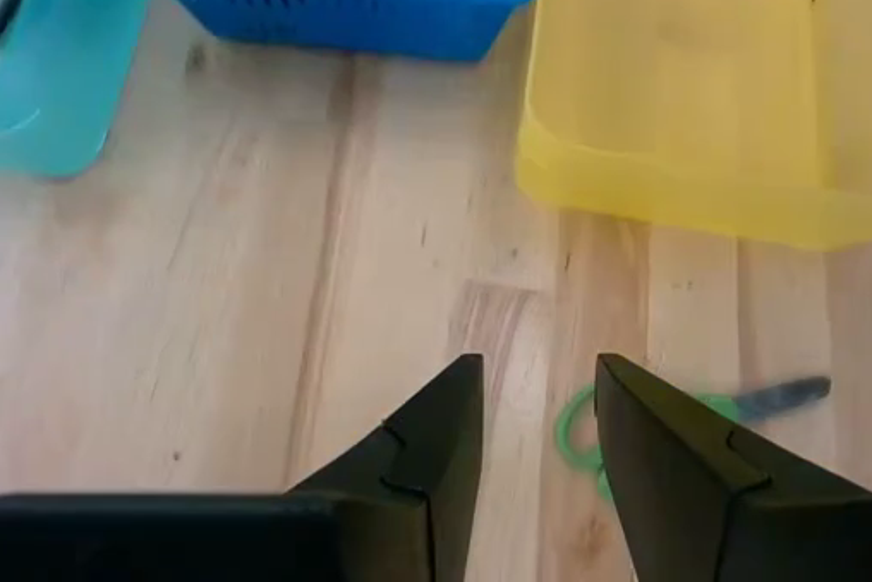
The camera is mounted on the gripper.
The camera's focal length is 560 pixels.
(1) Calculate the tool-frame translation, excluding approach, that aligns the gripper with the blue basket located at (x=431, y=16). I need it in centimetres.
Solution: It's 3.5 centimetres left and 7.9 centimetres up in the gripper's frame.
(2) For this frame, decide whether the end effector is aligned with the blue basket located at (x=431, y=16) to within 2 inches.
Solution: no
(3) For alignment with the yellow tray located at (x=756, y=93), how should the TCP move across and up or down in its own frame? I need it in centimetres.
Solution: Aligning the claw with the yellow tray located at (x=756, y=93) in gripper coordinates takes 12.8 centimetres right and 4.8 centimetres up.
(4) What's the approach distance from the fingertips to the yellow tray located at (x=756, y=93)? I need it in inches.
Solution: 8.3 inches forward.
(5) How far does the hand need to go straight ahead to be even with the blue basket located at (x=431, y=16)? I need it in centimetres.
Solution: I'd say 15.0 centimetres.
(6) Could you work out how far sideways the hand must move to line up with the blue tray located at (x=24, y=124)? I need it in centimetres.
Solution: Something like 16.7 centimetres left.
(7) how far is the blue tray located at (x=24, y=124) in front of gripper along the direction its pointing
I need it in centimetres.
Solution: Still 9.4 centimetres.
